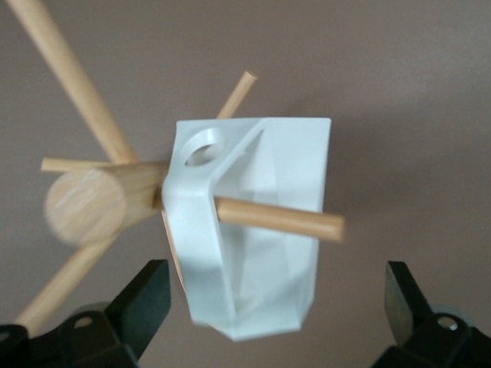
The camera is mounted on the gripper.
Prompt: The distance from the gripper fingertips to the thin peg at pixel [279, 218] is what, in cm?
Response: roughly 5 cm

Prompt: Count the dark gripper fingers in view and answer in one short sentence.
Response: There are two dark gripper fingers in view.

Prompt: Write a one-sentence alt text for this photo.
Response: A white plastic object hangs on a peg of a wooden rack, with dark gripper fingers at the bottom edge of the view.

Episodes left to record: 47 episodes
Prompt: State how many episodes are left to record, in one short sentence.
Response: There are 47 episodes left to record.

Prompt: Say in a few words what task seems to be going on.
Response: Hanging or removing an object on a rack

